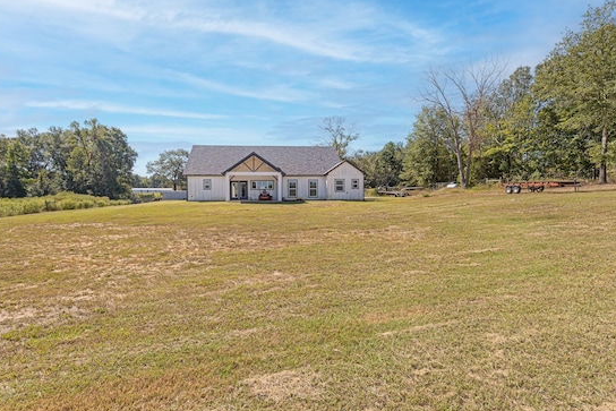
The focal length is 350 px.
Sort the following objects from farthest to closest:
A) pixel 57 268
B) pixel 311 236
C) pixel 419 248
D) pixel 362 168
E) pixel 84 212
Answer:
1. pixel 362 168
2. pixel 84 212
3. pixel 311 236
4. pixel 419 248
5. pixel 57 268

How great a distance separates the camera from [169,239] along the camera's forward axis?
10.5 metres

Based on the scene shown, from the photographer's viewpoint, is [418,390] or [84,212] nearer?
[418,390]

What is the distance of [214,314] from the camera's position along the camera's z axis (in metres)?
4.65

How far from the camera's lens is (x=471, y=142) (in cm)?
3539

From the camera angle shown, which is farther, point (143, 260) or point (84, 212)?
point (84, 212)

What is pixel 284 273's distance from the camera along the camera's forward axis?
21.7ft

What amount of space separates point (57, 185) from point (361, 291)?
56870mm

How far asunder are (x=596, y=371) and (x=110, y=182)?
59719 mm

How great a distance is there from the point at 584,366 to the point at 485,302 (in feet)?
5.29

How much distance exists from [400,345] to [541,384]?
1213 millimetres

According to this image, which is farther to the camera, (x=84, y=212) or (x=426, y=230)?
(x=84, y=212)

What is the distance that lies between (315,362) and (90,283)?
4.69 m

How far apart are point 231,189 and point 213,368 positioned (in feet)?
93.9

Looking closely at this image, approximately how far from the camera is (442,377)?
3.18 m

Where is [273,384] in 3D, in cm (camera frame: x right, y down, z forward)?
(-31, 156, 310)

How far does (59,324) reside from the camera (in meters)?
4.37

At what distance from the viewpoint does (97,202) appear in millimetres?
32437

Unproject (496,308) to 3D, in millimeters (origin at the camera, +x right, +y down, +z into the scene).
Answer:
(2408, 1321, 4671)

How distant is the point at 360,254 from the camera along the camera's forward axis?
8164 mm

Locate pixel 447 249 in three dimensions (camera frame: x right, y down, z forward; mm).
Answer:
(3201, 1015, 8319)

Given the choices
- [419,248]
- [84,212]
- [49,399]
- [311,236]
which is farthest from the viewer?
[84,212]

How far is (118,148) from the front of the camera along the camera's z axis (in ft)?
196
